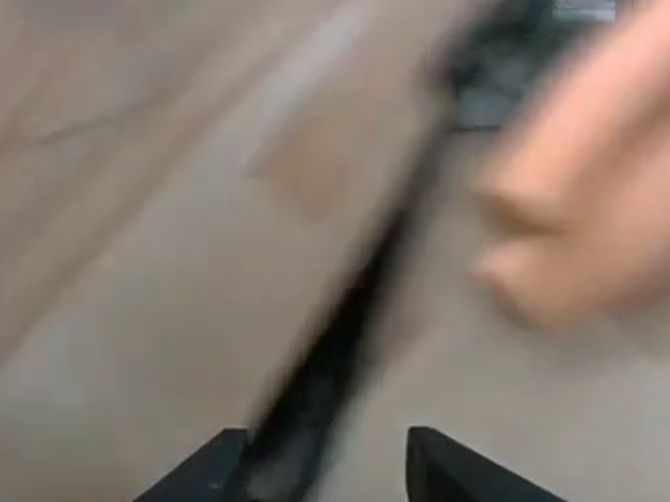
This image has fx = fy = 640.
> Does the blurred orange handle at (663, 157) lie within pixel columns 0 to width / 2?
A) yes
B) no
B
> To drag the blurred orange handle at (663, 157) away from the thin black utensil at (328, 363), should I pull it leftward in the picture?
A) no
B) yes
A
